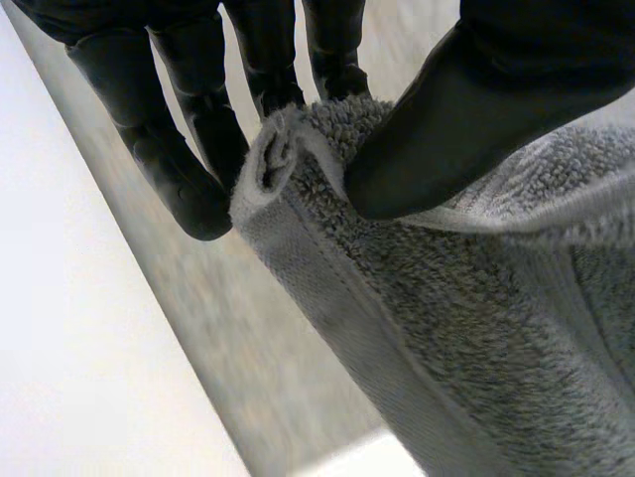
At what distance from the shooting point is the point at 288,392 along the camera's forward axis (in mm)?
683

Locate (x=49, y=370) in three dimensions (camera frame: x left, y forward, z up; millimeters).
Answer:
(391, 561, -186)

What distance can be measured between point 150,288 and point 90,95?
0.35 meters

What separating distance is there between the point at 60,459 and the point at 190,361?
219mm

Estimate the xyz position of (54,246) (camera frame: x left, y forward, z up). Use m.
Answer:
(0.407, 0.595, -0.008)

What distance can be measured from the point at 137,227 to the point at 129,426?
0.32 m

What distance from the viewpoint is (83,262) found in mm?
617

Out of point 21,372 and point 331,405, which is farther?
point 331,405

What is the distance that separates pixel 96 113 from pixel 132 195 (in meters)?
0.15

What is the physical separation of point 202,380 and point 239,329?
112 mm

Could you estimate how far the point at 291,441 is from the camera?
0.69m

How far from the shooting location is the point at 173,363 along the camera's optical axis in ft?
2.11

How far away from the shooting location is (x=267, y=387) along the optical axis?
0.68 m

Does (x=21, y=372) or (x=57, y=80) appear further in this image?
(x=57, y=80)

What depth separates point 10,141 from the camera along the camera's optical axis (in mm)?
591

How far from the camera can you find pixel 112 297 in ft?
2.07

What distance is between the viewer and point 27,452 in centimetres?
52.9

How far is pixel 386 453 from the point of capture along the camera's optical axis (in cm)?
62.2

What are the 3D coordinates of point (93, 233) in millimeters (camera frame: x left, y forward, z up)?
(374, 644, 15)

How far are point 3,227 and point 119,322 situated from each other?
0.21 meters
